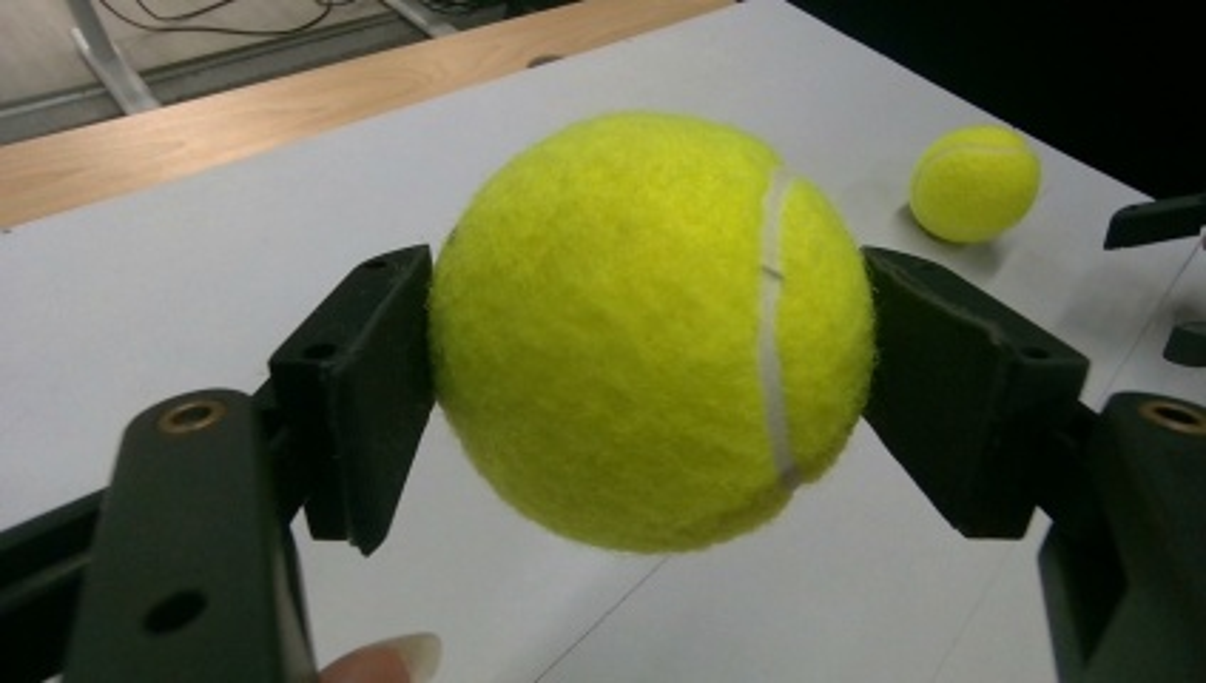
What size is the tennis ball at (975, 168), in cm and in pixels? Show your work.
Real size ≈ 6.4 cm
Edges: (975, 126), (975, 240)
Size in the image = 240 − 126 = 114 px
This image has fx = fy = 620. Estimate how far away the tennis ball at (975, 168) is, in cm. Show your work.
Distance = focal length × real size ÷ size in the image = 620 × 6.4 ÷ 114 = 34.8 cm
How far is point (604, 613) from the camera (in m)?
0.213
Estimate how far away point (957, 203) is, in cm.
34.6
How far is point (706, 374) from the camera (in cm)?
6.6
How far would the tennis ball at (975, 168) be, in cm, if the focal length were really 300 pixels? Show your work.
Distance = focal length × real size ÷ size in the image = 300 × 6.4 ÷ 114 = 16.8 cm
